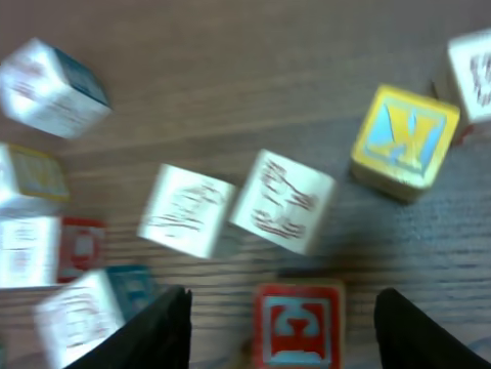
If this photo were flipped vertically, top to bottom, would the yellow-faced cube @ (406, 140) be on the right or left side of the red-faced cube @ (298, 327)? Right
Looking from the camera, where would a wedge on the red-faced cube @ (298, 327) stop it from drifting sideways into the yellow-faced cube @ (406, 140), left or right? Right
